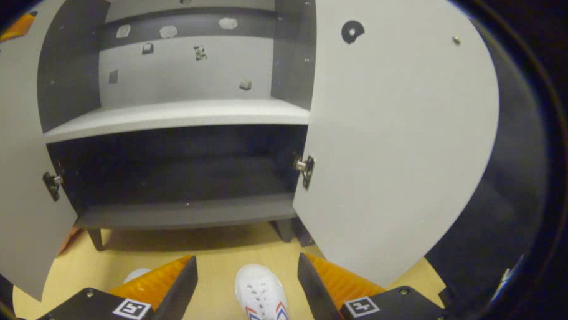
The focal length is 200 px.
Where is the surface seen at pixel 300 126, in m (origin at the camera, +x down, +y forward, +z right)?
(-0.079, 0.407, 0.036)

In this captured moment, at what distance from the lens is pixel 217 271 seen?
340 mm

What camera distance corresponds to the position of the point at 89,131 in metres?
0.219

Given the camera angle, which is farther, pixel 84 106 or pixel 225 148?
pixel 225 148

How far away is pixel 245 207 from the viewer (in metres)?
0.388

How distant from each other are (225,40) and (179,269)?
25.10 inches

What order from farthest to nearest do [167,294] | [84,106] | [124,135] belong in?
1. [124,135]
2. [84,106]
3. [167,294]

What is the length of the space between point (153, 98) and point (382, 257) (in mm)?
682

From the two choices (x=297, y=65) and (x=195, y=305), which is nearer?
(x=195, y=305)

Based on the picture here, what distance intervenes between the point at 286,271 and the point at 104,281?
0.417 metres

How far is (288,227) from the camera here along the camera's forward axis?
0.453 metres

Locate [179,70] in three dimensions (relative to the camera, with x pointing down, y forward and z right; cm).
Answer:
(-31.4, 47.7, -29.2)

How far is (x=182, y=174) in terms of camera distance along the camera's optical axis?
18.97 inches

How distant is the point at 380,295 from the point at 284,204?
35.3 cm

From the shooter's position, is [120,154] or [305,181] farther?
[120,154]

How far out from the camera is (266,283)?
0.299 metres

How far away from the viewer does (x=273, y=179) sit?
516 mm

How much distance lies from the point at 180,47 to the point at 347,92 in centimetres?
50.3

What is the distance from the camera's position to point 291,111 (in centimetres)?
37.3

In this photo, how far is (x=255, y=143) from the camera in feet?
2.102

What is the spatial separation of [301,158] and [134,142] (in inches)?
19.53

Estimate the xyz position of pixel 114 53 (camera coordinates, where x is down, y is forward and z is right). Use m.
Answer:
(-0.384, 0.343, -0.462)

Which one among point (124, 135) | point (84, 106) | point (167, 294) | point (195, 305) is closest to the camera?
point (167, 294)
